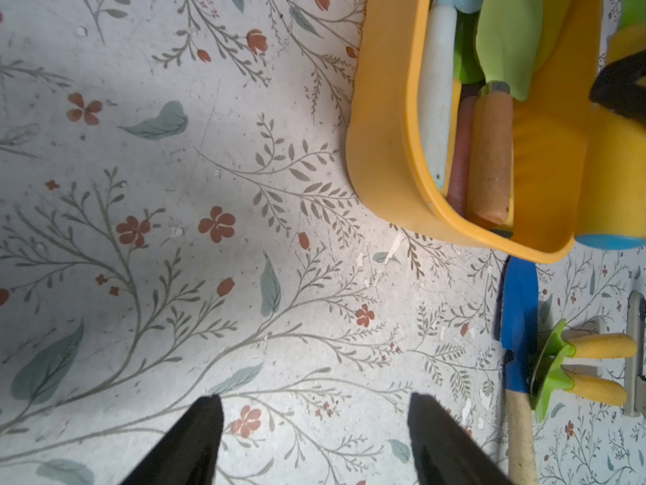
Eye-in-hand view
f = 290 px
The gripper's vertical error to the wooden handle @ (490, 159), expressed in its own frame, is 5 cm up.
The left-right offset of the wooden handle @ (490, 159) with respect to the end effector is 11 cm to the right.
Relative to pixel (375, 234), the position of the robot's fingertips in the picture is lower.
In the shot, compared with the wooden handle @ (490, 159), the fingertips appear lower.
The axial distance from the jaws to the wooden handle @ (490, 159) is 11 cm.
